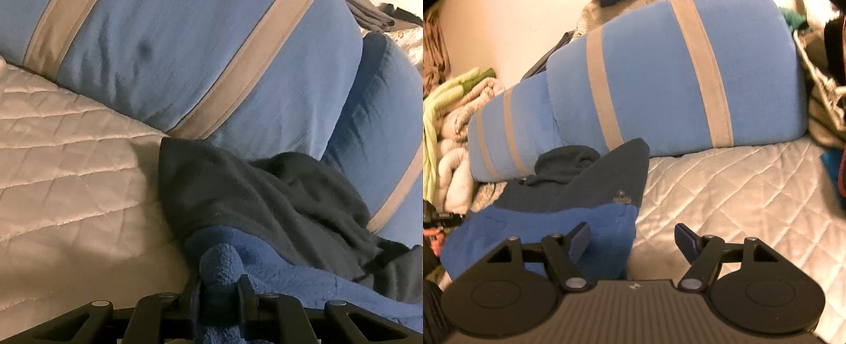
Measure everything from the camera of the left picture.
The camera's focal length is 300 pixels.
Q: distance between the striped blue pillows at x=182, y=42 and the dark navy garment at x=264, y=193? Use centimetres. 18.0 centimetres.
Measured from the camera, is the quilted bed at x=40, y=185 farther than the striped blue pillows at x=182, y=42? Nope.
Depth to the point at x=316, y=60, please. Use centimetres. 36.3 centimetres.
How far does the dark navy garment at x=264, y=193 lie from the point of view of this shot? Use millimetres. 294 millimetres.
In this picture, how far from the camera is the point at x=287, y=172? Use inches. 15.2 inches.
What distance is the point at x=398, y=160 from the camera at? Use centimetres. 47.2 centimetres.
